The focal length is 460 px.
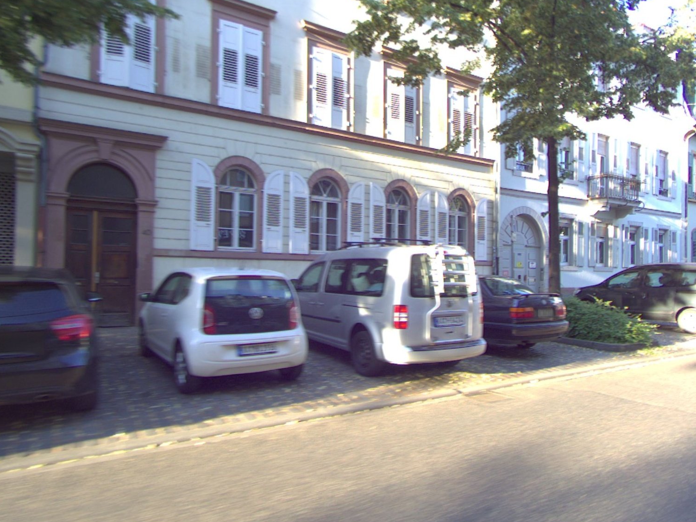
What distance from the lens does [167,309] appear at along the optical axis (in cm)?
595

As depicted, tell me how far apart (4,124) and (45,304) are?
725 centimetres

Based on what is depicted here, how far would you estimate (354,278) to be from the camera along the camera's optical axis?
6.94 metres

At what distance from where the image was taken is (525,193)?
58.4 ft

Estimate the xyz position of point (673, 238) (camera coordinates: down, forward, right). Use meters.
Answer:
(-1.14, 24.02, 16.94)

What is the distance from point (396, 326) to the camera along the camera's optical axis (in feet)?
19.7

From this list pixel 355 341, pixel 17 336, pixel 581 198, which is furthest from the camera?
pixel 581 198

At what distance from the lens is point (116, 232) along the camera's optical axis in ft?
34.7

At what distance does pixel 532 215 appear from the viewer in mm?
18112

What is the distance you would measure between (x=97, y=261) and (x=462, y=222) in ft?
38.6

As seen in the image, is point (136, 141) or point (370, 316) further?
point (136, 141)

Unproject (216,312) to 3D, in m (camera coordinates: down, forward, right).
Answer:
(0.59, 5.38, -1.56)

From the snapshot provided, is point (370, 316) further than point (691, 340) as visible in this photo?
No

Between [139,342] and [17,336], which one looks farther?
[139,342]

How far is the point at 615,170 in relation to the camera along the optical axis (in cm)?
2119

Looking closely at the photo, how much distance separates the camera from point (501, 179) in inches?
674

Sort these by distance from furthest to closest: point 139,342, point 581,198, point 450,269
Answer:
point 581,198
point 139,342
point 450,269

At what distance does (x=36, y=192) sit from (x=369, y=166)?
28.3ft

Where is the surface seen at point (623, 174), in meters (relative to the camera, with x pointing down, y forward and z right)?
(-3.53, 19.57, 11.70)

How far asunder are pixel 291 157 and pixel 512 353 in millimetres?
7709

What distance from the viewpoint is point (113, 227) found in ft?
34.6

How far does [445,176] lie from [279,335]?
1138cm

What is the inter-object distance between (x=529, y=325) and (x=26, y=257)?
10006mm
